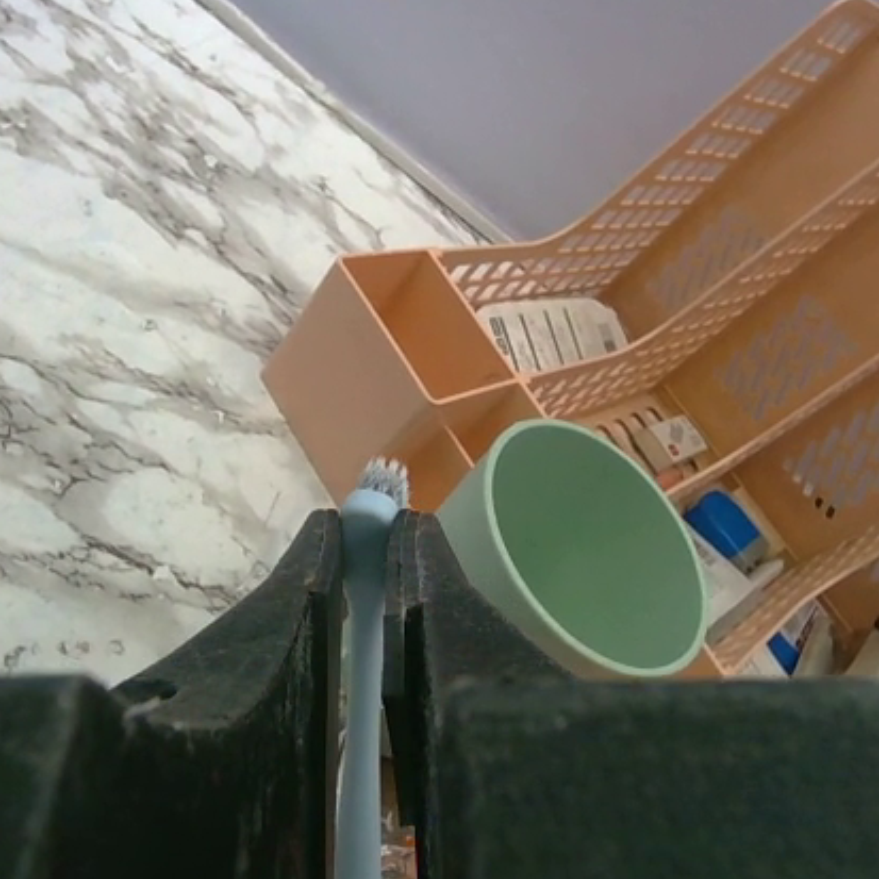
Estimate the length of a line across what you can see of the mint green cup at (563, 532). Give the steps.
Real size ≈ 8.5 cm
Endpoints: (484, 457), (695, 658)
Size in pixels = sqrt((695 - 484)^2 + (658 - 457)^2) = 291 px
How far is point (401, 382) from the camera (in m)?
0.361
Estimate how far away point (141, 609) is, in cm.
32.6
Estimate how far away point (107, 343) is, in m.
0.391
